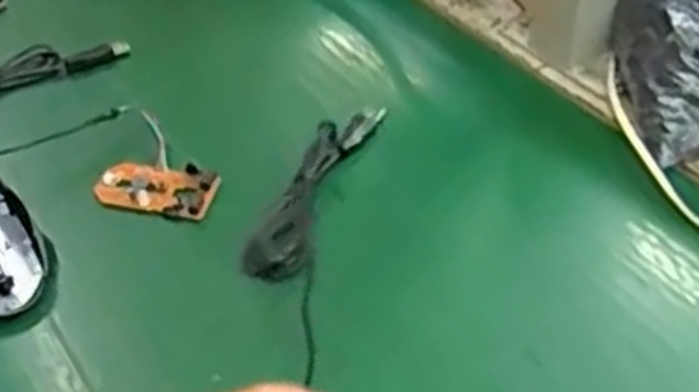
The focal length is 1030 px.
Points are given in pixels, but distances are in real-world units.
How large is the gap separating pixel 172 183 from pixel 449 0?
271 millimetres

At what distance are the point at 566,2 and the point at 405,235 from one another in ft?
0.60

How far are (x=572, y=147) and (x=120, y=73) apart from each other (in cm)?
30.6

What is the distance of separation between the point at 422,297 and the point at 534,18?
204 millimetres

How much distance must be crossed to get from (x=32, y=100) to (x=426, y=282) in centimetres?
29.0

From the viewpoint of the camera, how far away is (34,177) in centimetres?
61.3

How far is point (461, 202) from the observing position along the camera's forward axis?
69.1 centimetres

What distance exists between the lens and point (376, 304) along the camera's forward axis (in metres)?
0.69

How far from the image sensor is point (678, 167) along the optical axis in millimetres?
612

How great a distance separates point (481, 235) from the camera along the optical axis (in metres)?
0.68

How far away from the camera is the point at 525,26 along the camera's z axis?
2.346ft

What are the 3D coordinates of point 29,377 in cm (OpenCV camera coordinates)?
(-15.7, 8.9, 49.7)

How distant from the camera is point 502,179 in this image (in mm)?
685

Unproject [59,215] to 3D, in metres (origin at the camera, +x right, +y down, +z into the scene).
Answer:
(-0.177, 0.012, 0.615)

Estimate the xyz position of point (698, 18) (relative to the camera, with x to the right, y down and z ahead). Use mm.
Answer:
(204, -105, 619)

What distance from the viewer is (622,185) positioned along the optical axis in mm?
639

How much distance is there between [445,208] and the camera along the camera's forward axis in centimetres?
69.4
